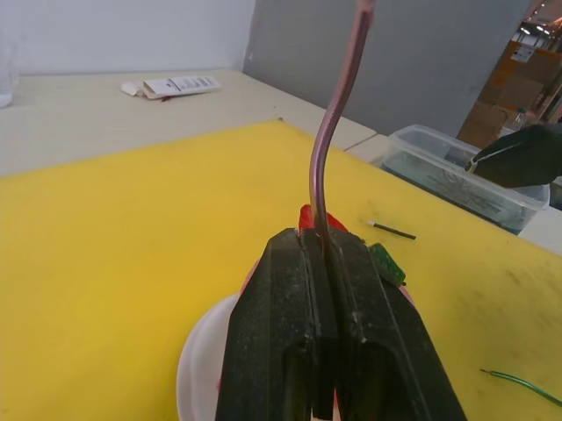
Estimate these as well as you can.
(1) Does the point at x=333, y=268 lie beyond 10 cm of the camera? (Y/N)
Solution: N
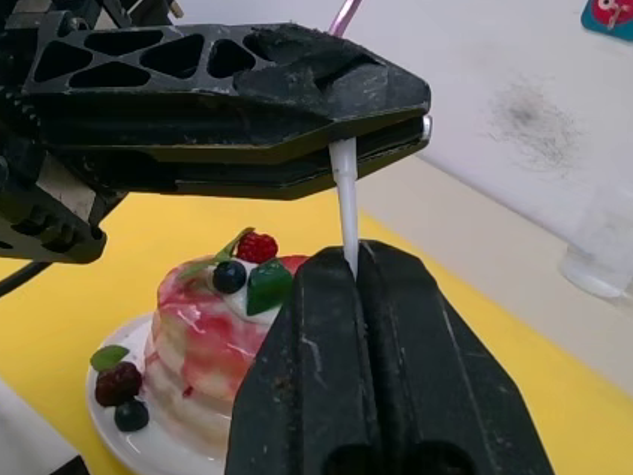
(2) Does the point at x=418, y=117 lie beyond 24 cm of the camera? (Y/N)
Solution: N
